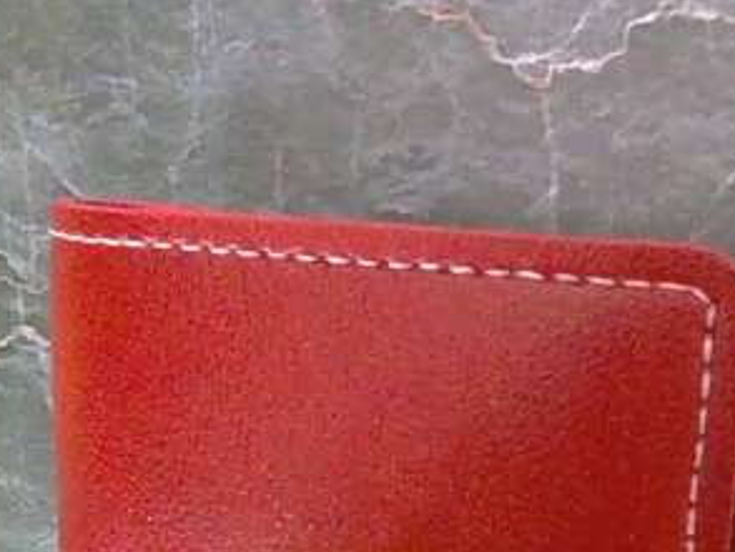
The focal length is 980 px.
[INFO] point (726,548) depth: 7.6 cm
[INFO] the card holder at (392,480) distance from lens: 8.7 cm
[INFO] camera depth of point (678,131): 9.0 cm
